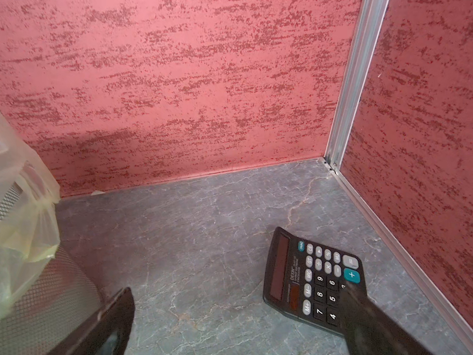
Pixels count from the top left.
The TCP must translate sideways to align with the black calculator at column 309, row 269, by 11.3 cm to the right.
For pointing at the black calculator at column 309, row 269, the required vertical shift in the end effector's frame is down.
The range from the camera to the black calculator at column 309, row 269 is 31.8 cm.
